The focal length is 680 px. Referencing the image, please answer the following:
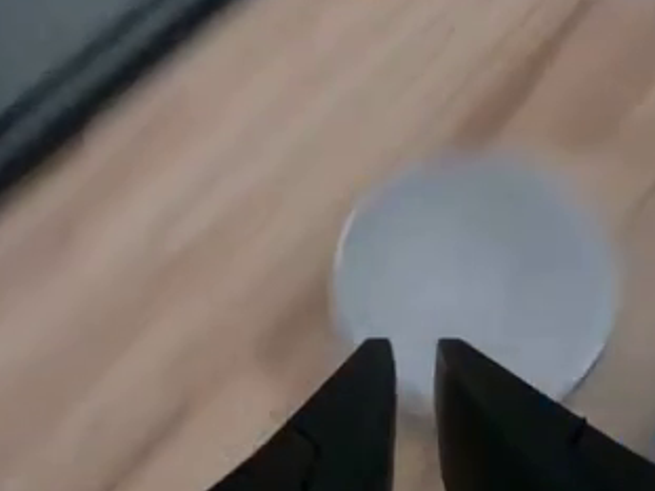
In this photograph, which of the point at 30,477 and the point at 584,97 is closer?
the point at 30,477

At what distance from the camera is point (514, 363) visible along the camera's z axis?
36.3 centimetres

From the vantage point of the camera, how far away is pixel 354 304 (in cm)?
35.9

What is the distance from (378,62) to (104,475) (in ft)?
1.21

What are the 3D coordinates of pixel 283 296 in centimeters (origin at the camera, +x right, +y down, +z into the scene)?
(-3.0, 3.5, 47.3)

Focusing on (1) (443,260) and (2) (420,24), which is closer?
(1) (443,260)

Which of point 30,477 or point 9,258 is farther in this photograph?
point 9,258

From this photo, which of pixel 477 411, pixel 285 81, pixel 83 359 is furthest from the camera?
pixel 285 81

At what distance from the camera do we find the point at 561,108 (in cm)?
50.7

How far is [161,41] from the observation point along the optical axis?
603 mm

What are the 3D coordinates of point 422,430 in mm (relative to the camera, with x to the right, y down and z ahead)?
(59, 114, 416)

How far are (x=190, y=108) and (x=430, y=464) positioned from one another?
0.34 metres

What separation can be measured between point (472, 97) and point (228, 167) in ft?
0.64

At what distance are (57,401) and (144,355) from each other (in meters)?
0.06

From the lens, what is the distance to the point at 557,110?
507mm

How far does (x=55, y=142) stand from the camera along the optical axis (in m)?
0.57

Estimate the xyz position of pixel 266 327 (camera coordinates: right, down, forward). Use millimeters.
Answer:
(-41, 56, 464)

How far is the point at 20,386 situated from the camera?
1.544 feet

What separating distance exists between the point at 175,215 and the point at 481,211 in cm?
24.2

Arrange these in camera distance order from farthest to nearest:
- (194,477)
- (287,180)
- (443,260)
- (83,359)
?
(287,180)
(83,359)
(194,477)
(443,260)

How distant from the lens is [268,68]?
0.57m

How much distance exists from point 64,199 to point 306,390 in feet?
0.82

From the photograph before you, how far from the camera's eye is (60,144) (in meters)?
0.56
